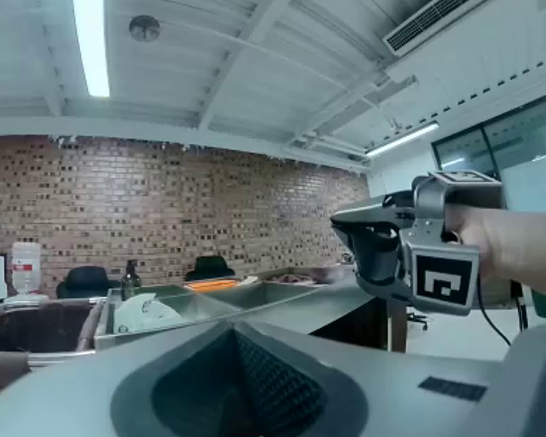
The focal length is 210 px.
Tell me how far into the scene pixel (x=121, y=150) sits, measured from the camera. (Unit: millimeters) It's about 2346 millimeters away.
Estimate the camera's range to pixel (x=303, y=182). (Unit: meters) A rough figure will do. Looks like 4.01 meters.
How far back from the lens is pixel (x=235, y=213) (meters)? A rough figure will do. It's 3.12 meters away.
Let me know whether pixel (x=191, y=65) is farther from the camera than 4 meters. no
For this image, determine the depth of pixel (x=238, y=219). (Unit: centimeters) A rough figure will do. The depth is 313 centimeters.
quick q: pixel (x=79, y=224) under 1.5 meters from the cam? no
